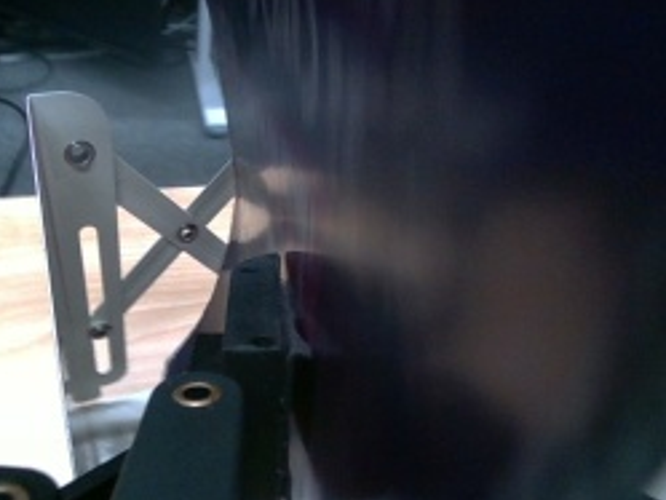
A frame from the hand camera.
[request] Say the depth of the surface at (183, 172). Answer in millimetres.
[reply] Somewhere near 1400 millimetres.
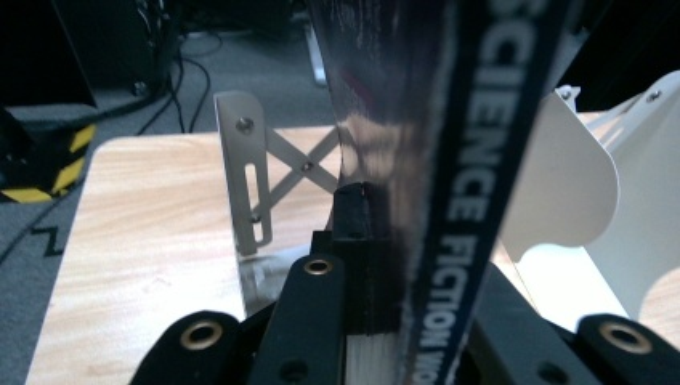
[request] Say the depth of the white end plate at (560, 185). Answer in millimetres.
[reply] Somewhere near 246 millimetres.
